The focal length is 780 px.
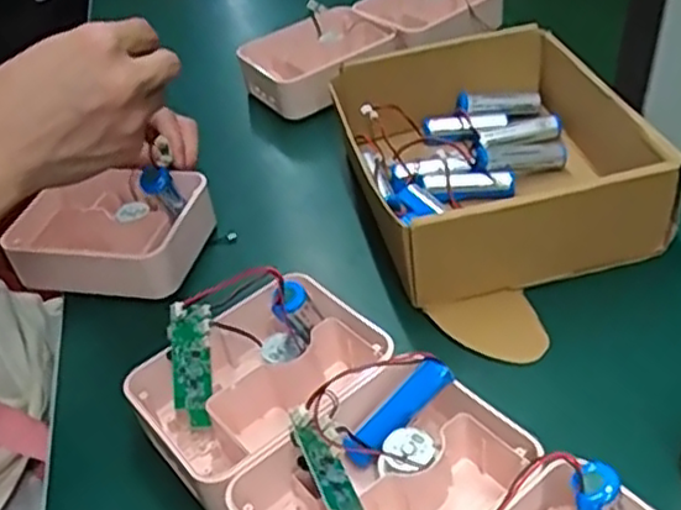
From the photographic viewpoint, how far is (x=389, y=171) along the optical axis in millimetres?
589

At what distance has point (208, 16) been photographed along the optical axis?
3.761 feet

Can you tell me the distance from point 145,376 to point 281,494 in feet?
0.342

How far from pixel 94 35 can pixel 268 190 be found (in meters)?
0.248

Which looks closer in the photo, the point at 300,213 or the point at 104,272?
the point at 104,272

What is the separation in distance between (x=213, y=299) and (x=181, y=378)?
0.159 ft

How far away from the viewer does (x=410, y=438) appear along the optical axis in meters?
0.380

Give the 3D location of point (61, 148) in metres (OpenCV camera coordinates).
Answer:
(-0.145, -0.055, 0.404)

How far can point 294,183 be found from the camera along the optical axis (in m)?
0.651

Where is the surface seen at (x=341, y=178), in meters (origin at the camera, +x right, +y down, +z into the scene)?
(0.001, -0.065, 0.664)

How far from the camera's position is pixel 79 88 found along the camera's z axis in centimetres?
40.1

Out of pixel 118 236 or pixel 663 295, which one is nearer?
pixel 663 295

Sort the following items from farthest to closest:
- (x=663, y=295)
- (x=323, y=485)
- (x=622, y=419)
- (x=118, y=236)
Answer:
(x=118, y=236) → (x=663, y=295) → (x=622, y=419) → (x=323, y=485)

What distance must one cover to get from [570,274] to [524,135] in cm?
14.9

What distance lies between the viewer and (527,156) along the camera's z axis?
1.871 ft

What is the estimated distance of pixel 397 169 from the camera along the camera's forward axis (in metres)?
0.583

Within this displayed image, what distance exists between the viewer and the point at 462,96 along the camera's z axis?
628mm

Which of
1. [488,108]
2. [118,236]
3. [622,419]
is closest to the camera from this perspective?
[622,419]

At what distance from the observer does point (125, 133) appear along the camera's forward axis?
1.375 ft

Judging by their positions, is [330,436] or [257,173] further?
[257,173]

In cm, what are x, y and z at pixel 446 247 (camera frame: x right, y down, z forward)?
(6.3, -0.4, 46.7)

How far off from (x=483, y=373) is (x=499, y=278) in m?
0.068

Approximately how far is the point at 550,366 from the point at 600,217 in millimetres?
96
